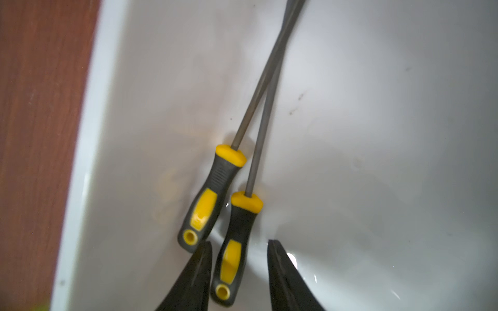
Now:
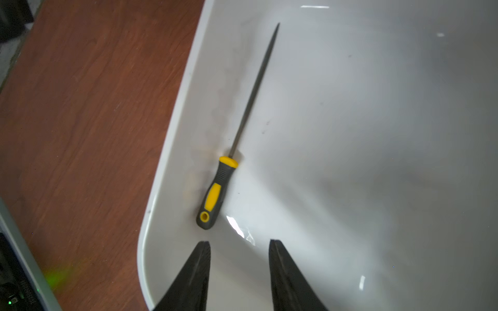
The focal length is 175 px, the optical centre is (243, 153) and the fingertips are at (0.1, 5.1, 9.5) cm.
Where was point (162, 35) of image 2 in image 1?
out of view
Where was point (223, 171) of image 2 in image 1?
[221, 171]
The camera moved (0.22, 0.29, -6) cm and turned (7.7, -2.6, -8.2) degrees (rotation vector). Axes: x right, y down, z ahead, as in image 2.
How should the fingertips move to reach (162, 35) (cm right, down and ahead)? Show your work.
In image 1: out of view, so can't triangulate
Estimated depth ≈ 18.0 cm
Right of the camera ≈ -8.3 cm
Down from the camera ≈ -11.4 cm
From the fingertips = (right, down, depth) − fingertips = (-8.3, -11.4, 18.0) − (0.1, 5.1, 9.5) = (-8.4, -16.5, 8.5) cm
Would the fingertips close on that exact spot? no
